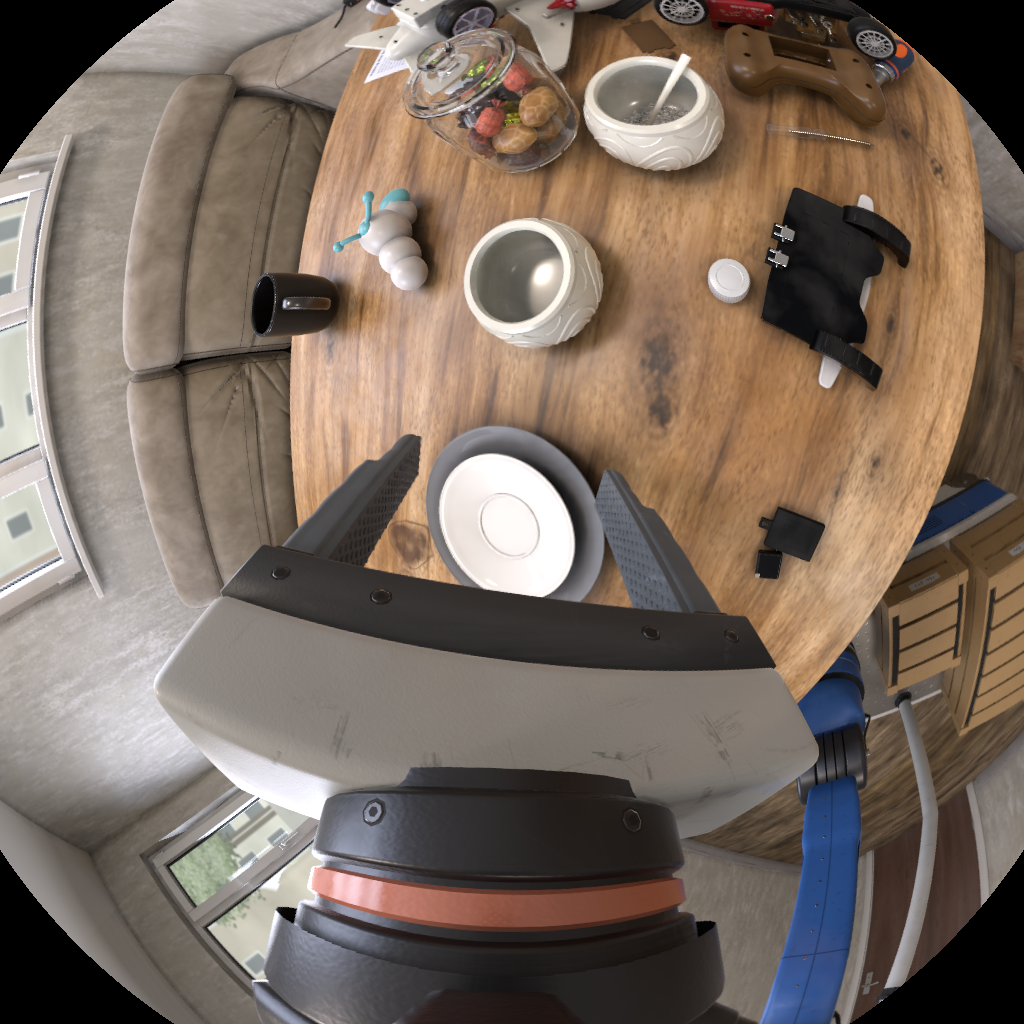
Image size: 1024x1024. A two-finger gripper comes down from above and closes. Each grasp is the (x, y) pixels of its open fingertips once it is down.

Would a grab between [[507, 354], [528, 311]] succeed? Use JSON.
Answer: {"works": true}

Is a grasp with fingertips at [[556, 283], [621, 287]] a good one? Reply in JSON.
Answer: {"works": true}

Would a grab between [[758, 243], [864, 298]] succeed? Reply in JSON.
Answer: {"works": true}

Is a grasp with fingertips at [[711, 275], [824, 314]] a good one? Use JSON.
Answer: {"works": false, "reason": "finger_hits_object"}

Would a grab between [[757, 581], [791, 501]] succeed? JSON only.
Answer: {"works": true}

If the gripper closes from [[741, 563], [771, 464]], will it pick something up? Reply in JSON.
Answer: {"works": false, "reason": "slips"}

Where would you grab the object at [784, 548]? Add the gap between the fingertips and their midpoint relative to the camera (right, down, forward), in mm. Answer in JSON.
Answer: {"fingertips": [[740, 564], [834, 522]], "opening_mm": 90, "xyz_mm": [222, 26, 240]}

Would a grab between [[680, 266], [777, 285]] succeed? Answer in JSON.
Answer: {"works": false, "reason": "blocked"}

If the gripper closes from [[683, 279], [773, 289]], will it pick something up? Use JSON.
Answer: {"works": false, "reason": "blocked"}

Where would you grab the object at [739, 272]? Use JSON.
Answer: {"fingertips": [[702, 296], [751, 269]]}

